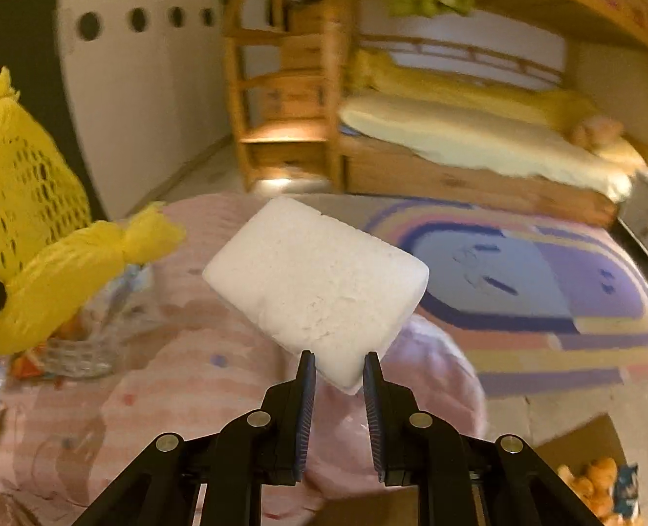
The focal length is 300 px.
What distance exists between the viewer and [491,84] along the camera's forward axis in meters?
1.932

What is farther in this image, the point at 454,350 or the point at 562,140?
the point at 562,140

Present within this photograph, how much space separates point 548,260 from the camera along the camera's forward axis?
0.938 metres

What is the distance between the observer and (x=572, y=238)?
104.9 cm

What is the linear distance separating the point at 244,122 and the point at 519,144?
1245 millimetres

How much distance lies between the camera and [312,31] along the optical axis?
4.807ft

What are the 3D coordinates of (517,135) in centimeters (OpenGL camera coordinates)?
(92.6, 64.9, -115.9)

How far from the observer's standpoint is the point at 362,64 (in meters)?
1.598

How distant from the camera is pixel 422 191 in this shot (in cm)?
126.5

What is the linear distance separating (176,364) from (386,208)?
1134 mm

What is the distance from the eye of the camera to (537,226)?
1.119m

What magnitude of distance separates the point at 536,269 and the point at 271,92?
4.947 ft

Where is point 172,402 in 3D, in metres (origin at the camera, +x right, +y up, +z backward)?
(-0.127, -0.111, -0.207)

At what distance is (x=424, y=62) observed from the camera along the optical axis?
1972 millimetres

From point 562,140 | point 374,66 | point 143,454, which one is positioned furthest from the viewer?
point 374,66

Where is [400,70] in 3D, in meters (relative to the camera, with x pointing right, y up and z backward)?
(0.542, 1.446, -1.855)

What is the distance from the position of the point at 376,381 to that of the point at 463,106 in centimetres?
200.8

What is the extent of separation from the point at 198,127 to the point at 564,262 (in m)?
2.261

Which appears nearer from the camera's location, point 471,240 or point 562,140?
point 471,240

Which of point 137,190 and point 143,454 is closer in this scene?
point 143,454

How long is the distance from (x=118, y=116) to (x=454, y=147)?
62.39 inches

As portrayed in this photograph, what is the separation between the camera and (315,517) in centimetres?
22.2

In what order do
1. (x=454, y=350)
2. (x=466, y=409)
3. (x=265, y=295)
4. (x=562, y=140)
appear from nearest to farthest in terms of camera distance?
(x=265, y=295)
(x=466, y=409)
(x=454, y=350)
(x=562, y=140)
